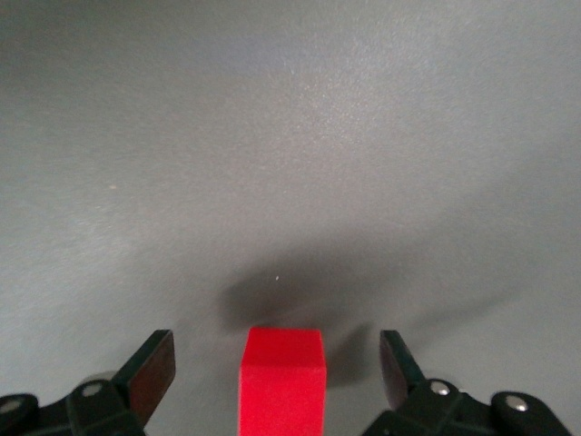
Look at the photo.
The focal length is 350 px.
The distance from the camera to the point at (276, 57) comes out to 15 cm.
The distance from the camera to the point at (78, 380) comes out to 17 cm.
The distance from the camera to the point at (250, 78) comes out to 15 cm.
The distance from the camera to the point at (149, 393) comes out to 13 cm.
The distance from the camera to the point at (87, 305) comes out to 17 cm.
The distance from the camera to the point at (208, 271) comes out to 16 cm.
